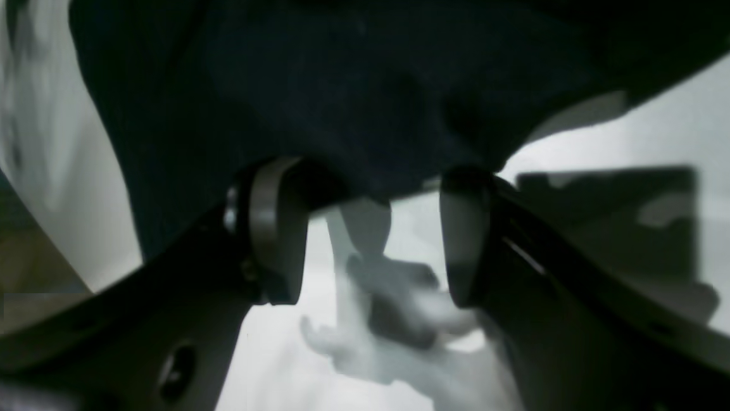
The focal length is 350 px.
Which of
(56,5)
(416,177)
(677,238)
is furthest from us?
(56,5)

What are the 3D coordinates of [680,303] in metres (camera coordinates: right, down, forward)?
(0.077, 0.024, 0.083)

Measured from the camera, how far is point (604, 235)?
0.295 ft

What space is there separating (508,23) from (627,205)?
59 millimetres

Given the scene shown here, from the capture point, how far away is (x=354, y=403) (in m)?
0.15

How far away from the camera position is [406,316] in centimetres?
13.4

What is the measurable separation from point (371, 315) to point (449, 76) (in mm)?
94

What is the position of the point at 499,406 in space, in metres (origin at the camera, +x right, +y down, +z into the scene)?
(0.046, 0.069, 0.119)

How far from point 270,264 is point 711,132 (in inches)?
4.37

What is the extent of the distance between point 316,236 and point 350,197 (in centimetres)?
3.2

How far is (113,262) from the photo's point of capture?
23.9cm

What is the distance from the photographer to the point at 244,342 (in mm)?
183

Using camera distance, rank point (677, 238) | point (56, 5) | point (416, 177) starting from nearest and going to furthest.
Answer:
point (677, 238), point (416, 177), point (56, 5)

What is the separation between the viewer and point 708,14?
2.98 inches

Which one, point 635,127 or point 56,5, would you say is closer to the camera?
point 635,127

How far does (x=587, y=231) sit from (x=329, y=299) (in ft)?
0.33

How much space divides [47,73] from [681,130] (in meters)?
0.39

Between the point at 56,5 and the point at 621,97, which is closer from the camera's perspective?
the point at 621,97

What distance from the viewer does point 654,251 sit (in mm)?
85

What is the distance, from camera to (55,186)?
28.0 centimetres

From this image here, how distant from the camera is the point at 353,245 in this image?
0.14 meters

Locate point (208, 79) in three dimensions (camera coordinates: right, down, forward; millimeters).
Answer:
(-72, -58, 159)

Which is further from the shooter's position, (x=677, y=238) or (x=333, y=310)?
(x=333, y=310)
